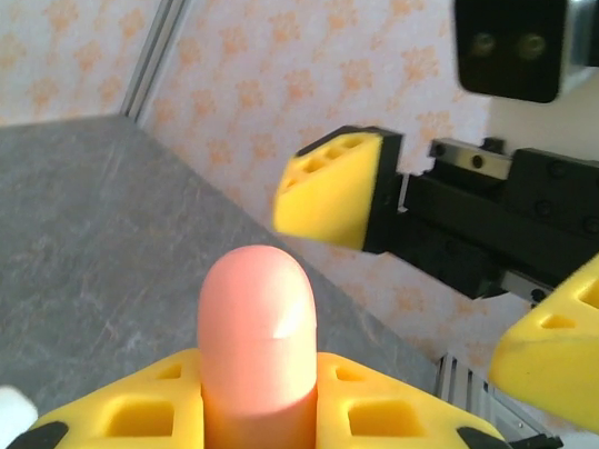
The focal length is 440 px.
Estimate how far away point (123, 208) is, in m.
0.61
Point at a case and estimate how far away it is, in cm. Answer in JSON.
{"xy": [257, 349], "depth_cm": 6.9}
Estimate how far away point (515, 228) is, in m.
0.17
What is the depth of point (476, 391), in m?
0.68
